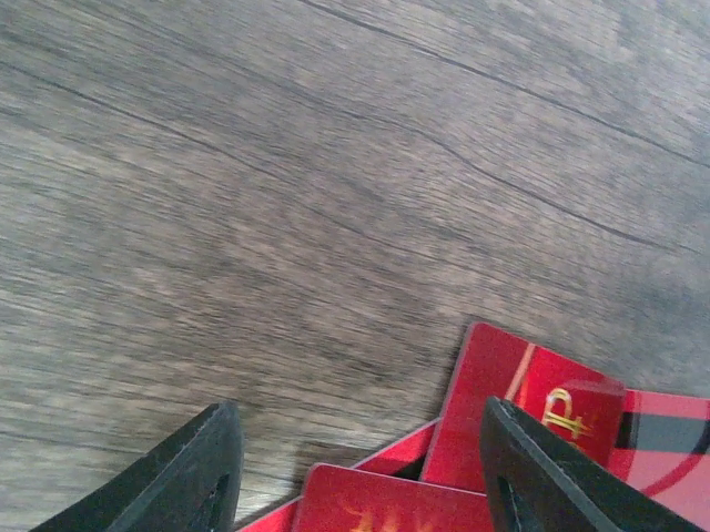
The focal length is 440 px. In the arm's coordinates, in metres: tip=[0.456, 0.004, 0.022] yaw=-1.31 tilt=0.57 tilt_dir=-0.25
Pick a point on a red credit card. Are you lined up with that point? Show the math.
Red credit card: pixel (344, 499)
Going straight down, the gripper lands at: (348, 414)
Error right in the picture: about -0.002 m
Error up in the picture: about -0.019 m
Picture right, in the arm's axes = (cos(yaw), sin(yaw)) = (cos(-1.31), sin(-1.31)) = (0.258, -0.966)
Picture up, in the arm's axes = (-sin(yaw), cos(yaw)) = (0.966, 0.258)
Move = error right * picture right + error up * picture up = -0.002 * (0.258, -0.966) + (-0.019) * (0.966, 0.258) = (-0.019, -0.003) m
New position = tip + move = (0.456, 0.004) + (-0.019, -0.003) = (0.437, 0.001) m
Length of the move = sqrt((-0.019)^2 + (-0.003)^2) = 0.019 m
Lined up (within 0.02 m)? 0.019 < 0.02, so yes
